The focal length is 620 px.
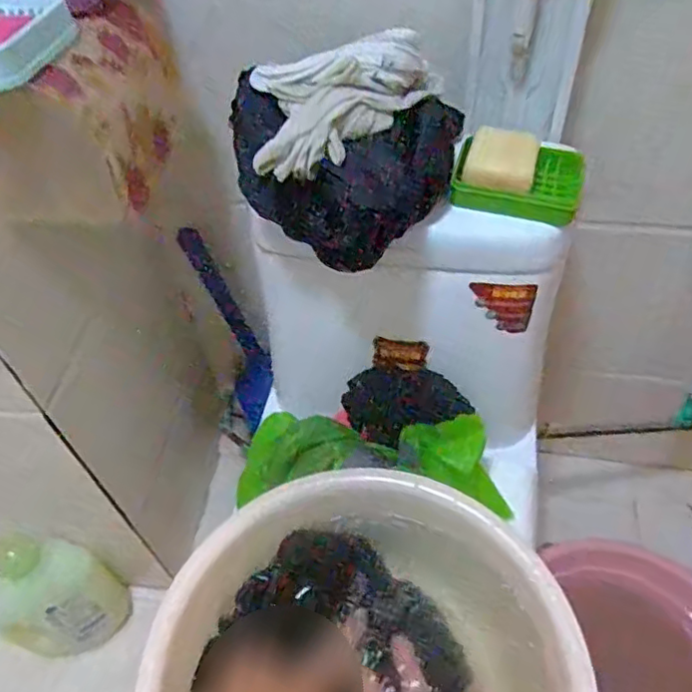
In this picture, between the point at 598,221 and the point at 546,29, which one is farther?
the point at 598,221

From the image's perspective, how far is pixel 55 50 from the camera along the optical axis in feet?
1.669

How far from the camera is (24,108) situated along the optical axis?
56.5cm

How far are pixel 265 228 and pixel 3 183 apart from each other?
0.247 meters

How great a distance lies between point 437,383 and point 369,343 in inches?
3.47

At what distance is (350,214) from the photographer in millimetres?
529

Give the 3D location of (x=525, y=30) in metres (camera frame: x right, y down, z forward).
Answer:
(0.175, -0.307, 0.601)

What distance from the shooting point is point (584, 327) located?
34.59 inches

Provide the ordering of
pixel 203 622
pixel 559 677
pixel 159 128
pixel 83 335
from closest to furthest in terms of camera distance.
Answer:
1. pixel 559 677
2. pixel 203 622
3. pixel 159 128
4. pixel 83 335

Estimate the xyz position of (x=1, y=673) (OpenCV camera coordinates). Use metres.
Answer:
(-0.514, 0.489, 0.921)

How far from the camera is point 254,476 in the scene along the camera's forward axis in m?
0.676

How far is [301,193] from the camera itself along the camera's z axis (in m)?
0.516

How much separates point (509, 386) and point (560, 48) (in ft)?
1.263

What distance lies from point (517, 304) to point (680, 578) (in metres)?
0.681

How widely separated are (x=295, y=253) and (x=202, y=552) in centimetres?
29.7

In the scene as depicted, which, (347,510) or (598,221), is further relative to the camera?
(598,221)

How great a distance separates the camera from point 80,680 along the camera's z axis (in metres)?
0.993

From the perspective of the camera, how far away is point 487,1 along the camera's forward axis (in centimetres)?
60.2

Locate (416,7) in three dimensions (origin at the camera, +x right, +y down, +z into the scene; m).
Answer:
(0.073, -0.350, 0.638)

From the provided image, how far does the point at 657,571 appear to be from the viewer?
1032 mm

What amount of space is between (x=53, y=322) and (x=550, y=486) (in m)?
1.010

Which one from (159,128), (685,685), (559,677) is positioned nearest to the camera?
(559,677)

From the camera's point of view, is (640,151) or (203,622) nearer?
(203,622)
